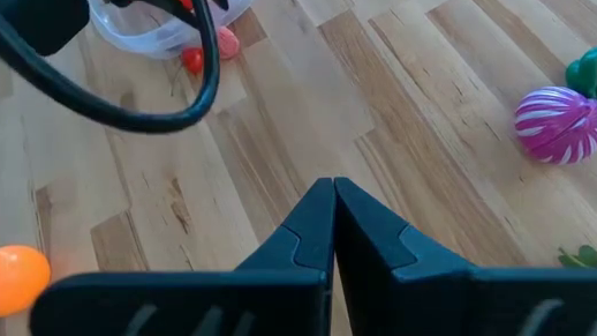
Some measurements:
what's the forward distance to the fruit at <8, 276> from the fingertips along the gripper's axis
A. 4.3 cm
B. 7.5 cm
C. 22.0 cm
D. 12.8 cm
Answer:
D. 12.8 cm
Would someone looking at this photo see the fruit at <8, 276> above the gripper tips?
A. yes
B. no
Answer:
B. no
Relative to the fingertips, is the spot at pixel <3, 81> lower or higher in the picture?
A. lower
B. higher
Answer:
B. higher
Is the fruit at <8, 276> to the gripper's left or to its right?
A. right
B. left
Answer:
B. left
